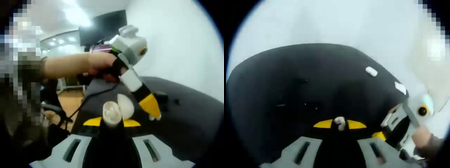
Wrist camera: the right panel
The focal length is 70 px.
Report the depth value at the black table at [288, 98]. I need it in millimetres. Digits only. 127
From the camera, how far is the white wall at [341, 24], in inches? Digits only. 17.8
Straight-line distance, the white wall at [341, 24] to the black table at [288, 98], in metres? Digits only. 0.635
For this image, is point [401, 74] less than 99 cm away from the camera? Yes.
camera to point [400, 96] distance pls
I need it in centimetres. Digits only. 27.3
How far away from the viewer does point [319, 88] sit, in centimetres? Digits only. 17.3
